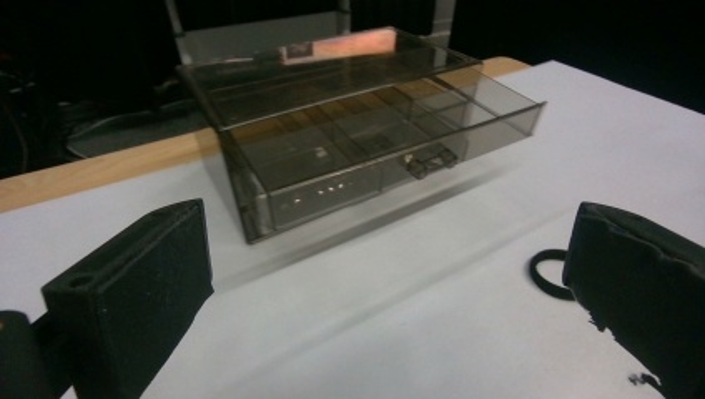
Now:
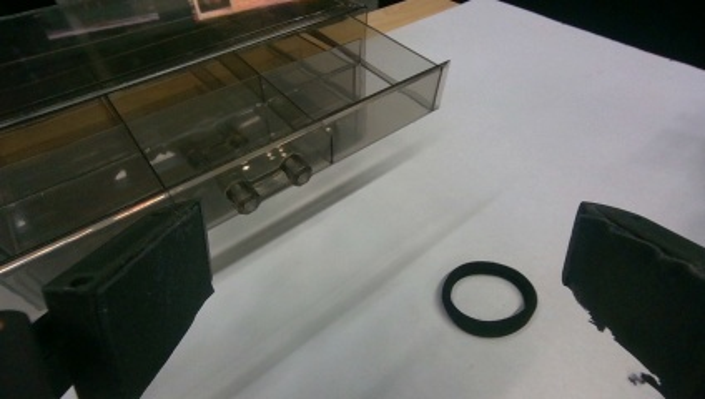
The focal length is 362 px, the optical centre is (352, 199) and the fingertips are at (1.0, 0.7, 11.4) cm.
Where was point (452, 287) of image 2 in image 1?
[536, 265]
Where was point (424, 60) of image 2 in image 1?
[527, 100]
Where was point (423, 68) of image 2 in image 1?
[524, 106]
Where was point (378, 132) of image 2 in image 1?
[479, 151]
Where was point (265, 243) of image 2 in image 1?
[392, 222]
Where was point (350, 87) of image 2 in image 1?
[458, 119]
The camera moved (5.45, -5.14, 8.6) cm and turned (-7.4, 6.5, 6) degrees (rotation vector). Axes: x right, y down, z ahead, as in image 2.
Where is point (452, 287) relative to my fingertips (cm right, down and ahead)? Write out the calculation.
In image 1: (536, 265)
Lens distortion: small
Without the rotation = (536, 265) rotated by (7.4, -6.5, -6) degrees = (488, 199)
Parallax in y = 199 - 287 = -88 px
Pixels from centre = 199 - 199 = 0 px
Depth = (focal length * move down - pixels from centre * move ahead) / parallax = (362 * (-5.14) - 0 * 8.6) / (-88) = (-1860.68 - 0) / (-88) = -1860.68 / (-88) = 21.1 cm
Right of the camera = (x - centre x) * depth / focal length = (452 - 352) * 21.1 / 362 = 5.8 cm
Down from the camera = (y - centre y) * depth / focal length = (287 - 199) * 21.1 / 362 = 5.1 cm
Offset = (right, down, depth) - fingertips = (5.8, 5.1, 21.1) - (1.0, 0.7, 11.4) = (4.8, 4.4, 9.7) cm
Between the fingers? no
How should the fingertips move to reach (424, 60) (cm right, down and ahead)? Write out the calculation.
In image 1: (527, 100)
Lens distortion: small
Without the rotation = (527, 100) rotated by (7.4, -6.5, -6) degrees = (472, 38)
Parallax in x = 472 - 424 = 48 px
Pixels from centre = 472 - 352 = 120 px
Depth = (focal length * move right - pixels from centre * move ahead) / parallax = (362 * 5.45 - 120 * 8.6) / 48 = (1972.9 - 1032) / 48 = 940.9 / 48 = 19.6 cm
Right of the camera = (x - centre x) * depth / focal length = (424 - 352) * 19.6 / 362 = 3.9 cm
Down from the camera = (y - centre y) * depth / focal length = (60 - 199) * 19.6 / 362 = -7.5 cm
Offset = (right, down, depth) - fingertips = (3.9, -7.5, 19.6) - (1.0, 0.7, 11.4) = (2.9, -8.2, 8.2) cm
Between the fingers? no
